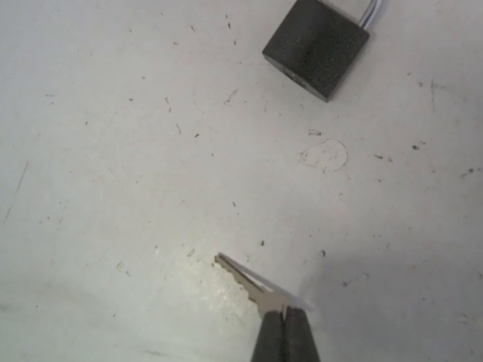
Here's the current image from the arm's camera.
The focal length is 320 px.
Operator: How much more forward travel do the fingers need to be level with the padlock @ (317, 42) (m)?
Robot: 0.061 m
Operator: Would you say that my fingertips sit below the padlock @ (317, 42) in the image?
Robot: yes
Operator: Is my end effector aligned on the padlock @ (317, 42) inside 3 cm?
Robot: no
